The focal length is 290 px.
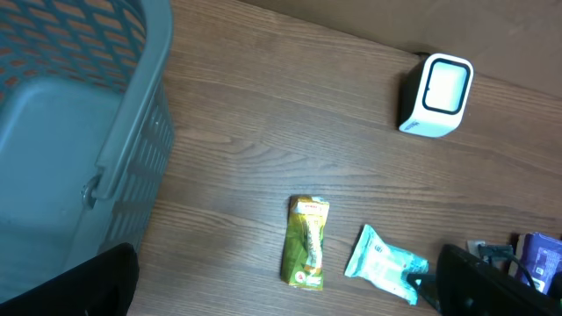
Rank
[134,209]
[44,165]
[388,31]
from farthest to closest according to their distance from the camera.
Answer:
[388,31]
[44,165]
[134,209]

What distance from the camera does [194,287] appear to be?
42.4cm

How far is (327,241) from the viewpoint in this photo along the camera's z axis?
18.36 inches

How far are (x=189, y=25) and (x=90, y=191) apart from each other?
1.345 ft

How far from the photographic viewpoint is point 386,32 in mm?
520

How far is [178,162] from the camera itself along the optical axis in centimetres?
45.1

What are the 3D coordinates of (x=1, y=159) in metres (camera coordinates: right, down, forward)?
(-0.401, 0.000, 0.402)

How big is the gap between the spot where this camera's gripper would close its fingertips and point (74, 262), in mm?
148

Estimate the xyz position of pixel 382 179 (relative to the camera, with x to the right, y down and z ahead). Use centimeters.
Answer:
(17.5, 3.6, 50.1)

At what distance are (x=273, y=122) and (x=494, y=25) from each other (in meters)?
0.39

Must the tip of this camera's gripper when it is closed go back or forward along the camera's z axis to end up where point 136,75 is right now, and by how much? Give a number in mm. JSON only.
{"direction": "forward", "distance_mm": 92}

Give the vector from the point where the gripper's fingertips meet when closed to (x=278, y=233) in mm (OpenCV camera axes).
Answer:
(-5, 86, 361)

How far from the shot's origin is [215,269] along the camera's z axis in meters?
0.43

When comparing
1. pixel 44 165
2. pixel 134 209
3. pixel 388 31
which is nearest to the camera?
pixel 134 209

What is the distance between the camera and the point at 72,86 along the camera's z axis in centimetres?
43.0

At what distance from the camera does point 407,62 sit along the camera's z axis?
0.55 metres

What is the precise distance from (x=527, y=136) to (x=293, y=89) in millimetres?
483

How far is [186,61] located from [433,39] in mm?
440

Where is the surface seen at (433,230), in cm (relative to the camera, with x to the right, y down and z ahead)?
(26.6, 12.6, 50.0)

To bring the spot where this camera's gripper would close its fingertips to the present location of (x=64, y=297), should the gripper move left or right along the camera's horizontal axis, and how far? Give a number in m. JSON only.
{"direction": "left", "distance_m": 0.050}

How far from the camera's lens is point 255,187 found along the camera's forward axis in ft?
1.52

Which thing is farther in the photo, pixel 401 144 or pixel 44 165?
pixel 401 144

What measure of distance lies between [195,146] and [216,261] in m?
0.18

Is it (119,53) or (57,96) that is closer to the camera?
(119,53)

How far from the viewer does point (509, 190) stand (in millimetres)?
539

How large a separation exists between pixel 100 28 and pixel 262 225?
328 millimetres
